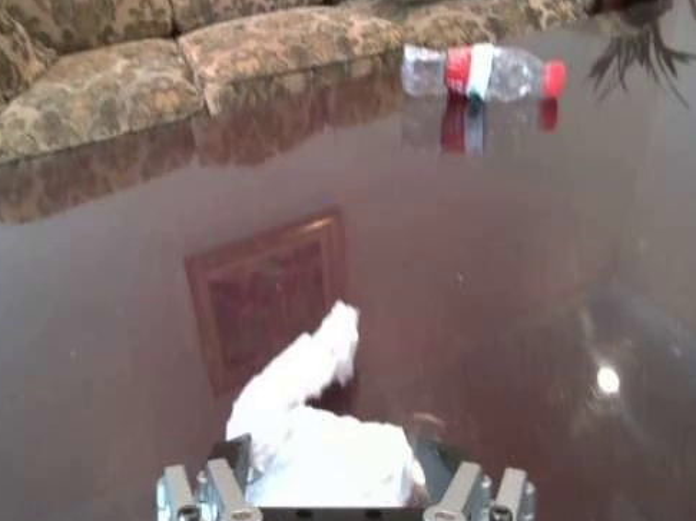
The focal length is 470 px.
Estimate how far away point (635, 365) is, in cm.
29.4
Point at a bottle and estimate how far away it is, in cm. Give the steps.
Position in the image: (486, 72)
Edge pixels: (402, 66), (564, 76)
Size in the image = √((564 − 402)² + (76 − 66)²) = 162 px
Real size ≈ 21.0 cm
Depth = focal length × real size / size in the image = 470 × 21.0 / 162 = 60.9 cm
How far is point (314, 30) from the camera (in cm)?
116.0
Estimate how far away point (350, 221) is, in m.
0.46
